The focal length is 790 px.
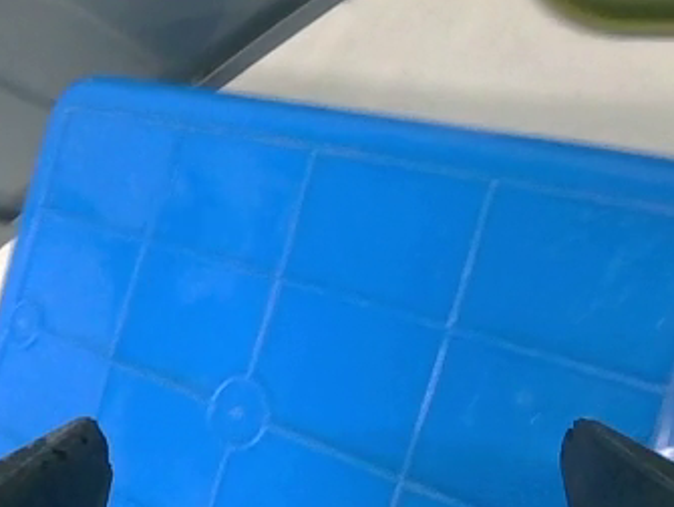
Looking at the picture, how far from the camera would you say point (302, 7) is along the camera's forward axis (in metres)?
0.48

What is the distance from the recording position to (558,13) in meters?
0.41

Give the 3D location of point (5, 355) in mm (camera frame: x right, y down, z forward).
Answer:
(-162, 50, 378)

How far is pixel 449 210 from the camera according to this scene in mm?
275

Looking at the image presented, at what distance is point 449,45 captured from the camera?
44.0 centimetres

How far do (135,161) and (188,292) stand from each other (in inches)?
2.83

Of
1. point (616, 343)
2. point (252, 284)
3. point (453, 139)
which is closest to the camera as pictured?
point (616, 343)

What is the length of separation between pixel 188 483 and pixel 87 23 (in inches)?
10.60

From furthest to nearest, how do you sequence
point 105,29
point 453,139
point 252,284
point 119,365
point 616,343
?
point 105,29 → point 119,365 → point 252,284 → point 453,139 → point 616,343

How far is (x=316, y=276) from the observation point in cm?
29.7

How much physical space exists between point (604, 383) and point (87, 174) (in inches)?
10.01

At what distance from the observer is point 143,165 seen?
0.36 meters

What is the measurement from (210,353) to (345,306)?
2.51 inches

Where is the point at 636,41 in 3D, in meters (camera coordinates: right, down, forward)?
(0.144, -0.101, 0.387)

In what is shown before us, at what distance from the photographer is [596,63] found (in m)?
0.40

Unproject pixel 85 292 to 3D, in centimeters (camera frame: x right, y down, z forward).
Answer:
(-11.5, 1.8, 35.9)

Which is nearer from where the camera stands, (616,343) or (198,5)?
(616,343)

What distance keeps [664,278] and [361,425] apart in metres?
0.11

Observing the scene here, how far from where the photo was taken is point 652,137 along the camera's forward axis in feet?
1.22

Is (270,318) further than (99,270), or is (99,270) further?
(99,270)

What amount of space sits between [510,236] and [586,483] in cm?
13.7

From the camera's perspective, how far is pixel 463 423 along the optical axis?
0.26 metres

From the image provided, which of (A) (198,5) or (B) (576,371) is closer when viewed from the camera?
(B) (576,371)
